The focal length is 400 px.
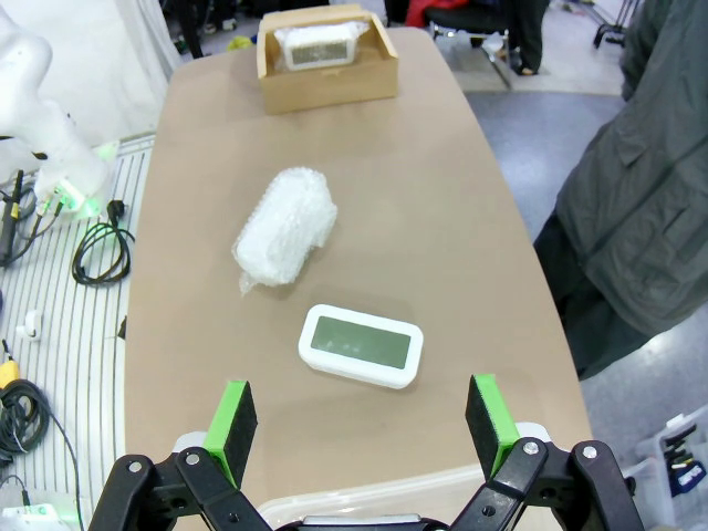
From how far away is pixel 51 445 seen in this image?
0.55m

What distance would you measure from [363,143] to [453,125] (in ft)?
0.54

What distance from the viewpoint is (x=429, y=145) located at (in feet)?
2.10

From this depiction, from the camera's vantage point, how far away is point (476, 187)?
59.7cm

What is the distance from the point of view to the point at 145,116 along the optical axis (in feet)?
5.85

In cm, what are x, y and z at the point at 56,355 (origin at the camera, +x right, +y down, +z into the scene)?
(-59.0, 16.2, 63.2)

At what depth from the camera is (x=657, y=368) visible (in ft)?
4.39

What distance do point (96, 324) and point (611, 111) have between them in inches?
109.96

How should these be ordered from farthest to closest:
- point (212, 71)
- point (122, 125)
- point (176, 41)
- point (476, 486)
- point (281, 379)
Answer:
point (176, 41), point (122, 125), point (212, 71), point (281, 379), point (476, 486)

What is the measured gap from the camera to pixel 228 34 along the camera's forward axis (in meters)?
2.38

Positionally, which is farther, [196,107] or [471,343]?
[196,107]

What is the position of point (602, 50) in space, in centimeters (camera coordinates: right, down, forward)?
(199.5, -179.8, 243.6)

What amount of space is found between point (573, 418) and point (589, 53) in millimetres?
3104

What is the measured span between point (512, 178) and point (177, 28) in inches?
103.67

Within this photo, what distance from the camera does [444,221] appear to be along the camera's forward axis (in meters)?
0.57

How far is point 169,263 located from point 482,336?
0.45m

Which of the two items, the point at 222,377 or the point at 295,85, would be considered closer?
the point at 222,377

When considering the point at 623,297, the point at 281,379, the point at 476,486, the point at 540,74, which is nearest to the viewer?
the point at 476,486

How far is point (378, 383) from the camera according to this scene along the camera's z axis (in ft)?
1.43

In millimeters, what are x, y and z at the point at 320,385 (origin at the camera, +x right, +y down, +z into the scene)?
(-41, 134, 470)

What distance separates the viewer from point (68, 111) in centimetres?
154.2

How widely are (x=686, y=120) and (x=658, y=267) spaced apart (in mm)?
223
